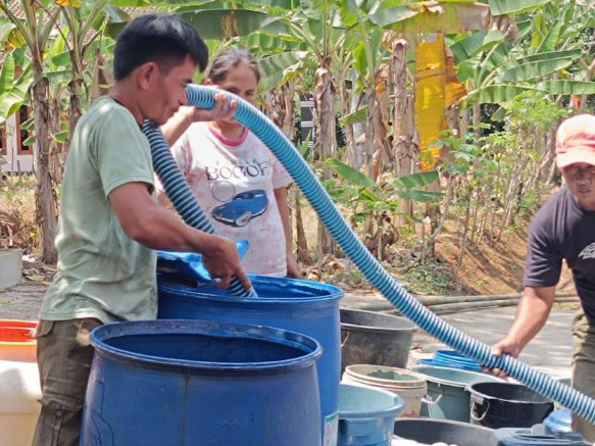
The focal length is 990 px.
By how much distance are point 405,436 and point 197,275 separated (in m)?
2.15

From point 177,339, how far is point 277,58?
404 inches

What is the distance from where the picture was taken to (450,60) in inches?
489

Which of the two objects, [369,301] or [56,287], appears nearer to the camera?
[56,287]

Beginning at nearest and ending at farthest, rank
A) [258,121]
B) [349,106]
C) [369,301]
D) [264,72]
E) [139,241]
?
[139,241]
[258,121]
[369,301]
[264,72]
[349,106]

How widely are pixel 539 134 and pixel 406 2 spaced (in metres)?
3.63

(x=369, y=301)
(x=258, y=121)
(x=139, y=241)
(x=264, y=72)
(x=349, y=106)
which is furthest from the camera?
(x=349, y=106)

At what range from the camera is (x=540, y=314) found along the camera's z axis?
439 centimetres

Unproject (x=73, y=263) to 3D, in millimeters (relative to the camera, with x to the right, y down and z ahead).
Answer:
(-629, 115, 2795)

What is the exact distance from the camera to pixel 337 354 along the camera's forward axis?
127 inches

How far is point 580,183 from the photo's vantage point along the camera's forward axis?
4183 mm

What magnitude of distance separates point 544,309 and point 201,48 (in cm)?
225

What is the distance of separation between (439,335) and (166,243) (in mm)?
1779

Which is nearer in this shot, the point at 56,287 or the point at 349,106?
the point at 56,287

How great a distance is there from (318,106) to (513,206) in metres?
5.16

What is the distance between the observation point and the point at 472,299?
10241 mm

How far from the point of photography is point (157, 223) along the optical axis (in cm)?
262

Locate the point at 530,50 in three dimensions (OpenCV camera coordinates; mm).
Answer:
(3976, -2947, 16986)

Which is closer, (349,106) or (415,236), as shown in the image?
(415,236)

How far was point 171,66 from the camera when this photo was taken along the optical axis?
2791mm

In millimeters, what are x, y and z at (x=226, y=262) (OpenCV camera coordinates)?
(-203, 113, 2826)

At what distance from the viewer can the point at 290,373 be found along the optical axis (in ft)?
8.10

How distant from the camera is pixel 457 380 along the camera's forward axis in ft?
19.7
